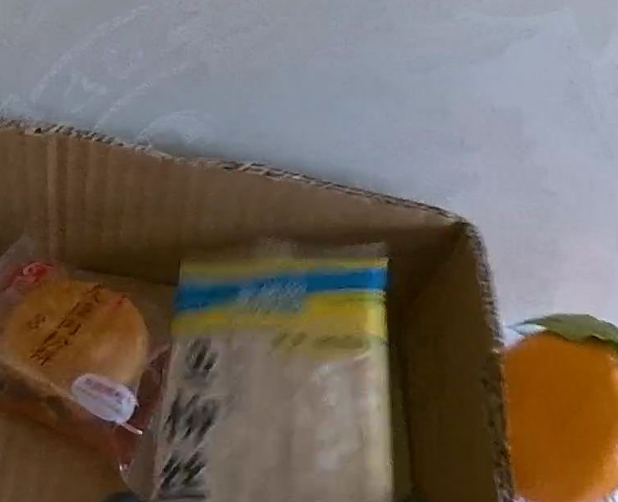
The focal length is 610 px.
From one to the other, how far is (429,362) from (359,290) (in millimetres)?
80

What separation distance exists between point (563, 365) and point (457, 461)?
0.217 feet

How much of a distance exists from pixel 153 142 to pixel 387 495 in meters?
0.151

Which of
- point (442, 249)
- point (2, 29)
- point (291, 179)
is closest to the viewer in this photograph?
point (2, 29)

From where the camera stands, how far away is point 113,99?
20.2 centimetres

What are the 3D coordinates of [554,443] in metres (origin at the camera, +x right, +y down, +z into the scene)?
(0.101, 0.074, 0.221)

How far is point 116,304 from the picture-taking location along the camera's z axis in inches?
8.33

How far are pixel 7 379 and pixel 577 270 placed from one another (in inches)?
9.97

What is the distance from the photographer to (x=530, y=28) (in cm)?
18.4

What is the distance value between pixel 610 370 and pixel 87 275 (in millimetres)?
218

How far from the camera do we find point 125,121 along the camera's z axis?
0.209 metres

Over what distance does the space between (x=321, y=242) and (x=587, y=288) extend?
0.483 ft

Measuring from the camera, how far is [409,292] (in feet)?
0.832

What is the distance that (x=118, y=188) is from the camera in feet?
0.702

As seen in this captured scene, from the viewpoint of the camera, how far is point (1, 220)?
221mm

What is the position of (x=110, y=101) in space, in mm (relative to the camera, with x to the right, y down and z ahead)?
(-69, -55, 202)

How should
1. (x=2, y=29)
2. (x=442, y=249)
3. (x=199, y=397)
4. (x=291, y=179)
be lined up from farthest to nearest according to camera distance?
1. (x=442, y=249)
2. (x=291, y=179)
3. (x=2, y=29)
4. (x=199, y=397)

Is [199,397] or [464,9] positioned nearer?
[199,397]

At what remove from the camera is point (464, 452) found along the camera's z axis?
0.192 m

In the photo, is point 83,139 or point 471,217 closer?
point 83,139

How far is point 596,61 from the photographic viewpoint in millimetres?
191

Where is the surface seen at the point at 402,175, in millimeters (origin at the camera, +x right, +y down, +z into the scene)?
(36, -30, 233)

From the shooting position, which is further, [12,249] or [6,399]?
[12,249]
